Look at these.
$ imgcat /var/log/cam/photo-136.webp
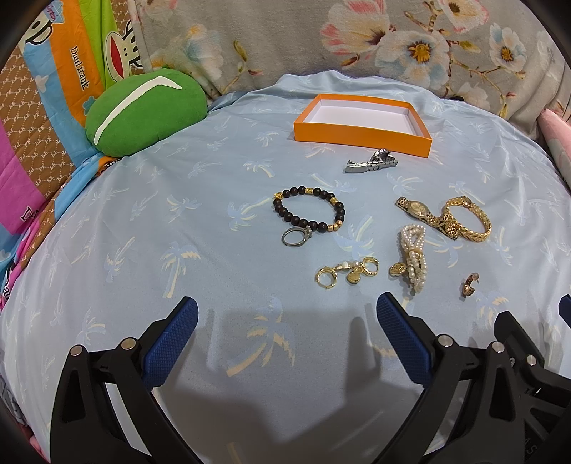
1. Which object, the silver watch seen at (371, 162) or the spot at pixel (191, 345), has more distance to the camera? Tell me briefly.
Looks like the silver watch seen at (371, 162).
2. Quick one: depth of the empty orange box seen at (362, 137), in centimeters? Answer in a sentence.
The depth is 27.6 cm.
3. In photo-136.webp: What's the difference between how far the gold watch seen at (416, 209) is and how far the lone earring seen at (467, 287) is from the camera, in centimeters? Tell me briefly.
Something like 6.0 cm.
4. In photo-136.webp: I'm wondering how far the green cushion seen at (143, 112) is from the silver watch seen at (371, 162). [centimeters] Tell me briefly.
52.7 cm or so.
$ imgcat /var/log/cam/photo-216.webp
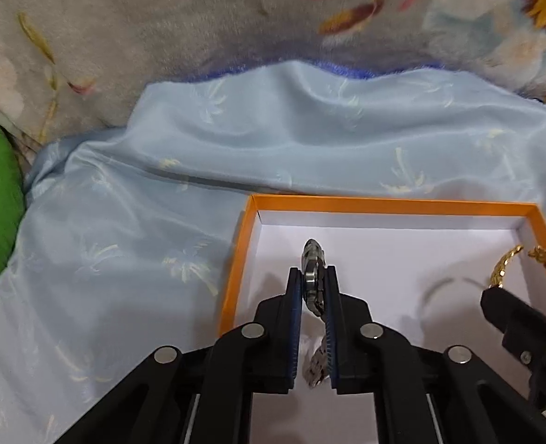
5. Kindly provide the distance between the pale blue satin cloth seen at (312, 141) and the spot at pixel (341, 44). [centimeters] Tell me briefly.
approx 9.3 cm
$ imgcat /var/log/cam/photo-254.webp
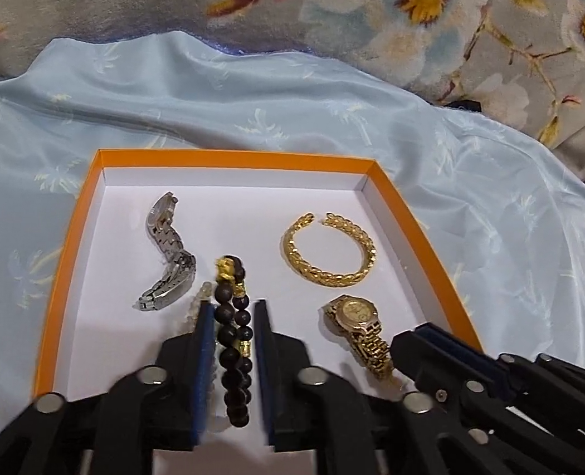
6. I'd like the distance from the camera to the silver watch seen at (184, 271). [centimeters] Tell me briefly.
17.7 cm or so.
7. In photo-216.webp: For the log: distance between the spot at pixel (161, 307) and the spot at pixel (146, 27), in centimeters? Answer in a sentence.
The distance is about 21.6 cm.
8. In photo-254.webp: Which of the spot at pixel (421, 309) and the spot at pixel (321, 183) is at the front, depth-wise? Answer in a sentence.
It looks like the spot at pixel (421, 309) is nearer.
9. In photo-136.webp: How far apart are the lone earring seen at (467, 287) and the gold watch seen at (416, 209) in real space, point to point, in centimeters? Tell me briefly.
Around 8.8 cm.
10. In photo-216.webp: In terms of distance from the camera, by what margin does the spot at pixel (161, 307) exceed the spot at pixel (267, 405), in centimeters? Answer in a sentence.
The spot at pixel (161, 307) is farther by 4.2 cm.
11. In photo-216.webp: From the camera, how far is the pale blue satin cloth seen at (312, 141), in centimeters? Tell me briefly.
20.2 cm or so.
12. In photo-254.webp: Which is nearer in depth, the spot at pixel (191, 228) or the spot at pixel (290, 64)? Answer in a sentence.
I'd say the spot at pixel (191, 228).
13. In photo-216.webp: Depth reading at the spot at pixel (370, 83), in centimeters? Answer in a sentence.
That's 19.1 cm.
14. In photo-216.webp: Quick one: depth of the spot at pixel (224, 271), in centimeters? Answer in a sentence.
The camera is 18.7 cm from the spot at pixel (224, 271).
